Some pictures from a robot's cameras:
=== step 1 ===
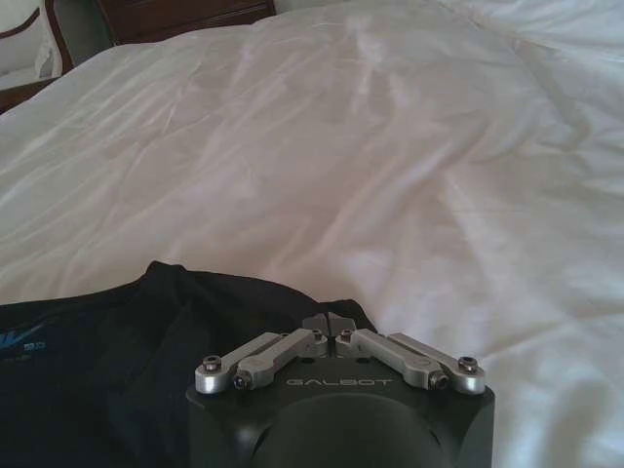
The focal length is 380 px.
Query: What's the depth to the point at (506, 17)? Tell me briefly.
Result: It's about 749 mm away.
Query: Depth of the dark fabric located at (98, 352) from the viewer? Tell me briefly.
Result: About 268 mm.
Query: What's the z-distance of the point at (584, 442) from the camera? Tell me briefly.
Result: Around 197 mm.
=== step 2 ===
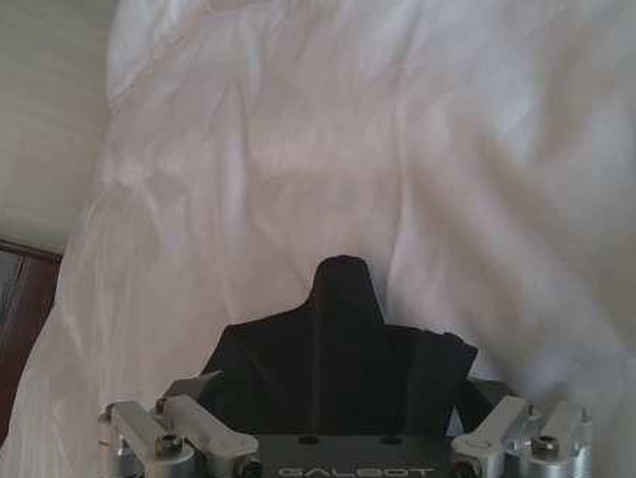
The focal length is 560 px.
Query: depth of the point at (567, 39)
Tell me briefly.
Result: It's roughly 203 mm from the lens.
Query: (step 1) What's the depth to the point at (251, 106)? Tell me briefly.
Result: I'd estimate 641 mm.
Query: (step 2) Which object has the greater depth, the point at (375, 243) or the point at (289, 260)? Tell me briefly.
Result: My answer is the point at (289, 260).
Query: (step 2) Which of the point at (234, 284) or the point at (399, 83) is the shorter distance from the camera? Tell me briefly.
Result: the point at (399, 83)
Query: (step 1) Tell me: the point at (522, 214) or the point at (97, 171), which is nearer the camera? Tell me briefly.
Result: The point at (522, 214) is the nearer one.
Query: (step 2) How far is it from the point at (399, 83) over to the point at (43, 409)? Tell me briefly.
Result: Best guess: 899 mm.
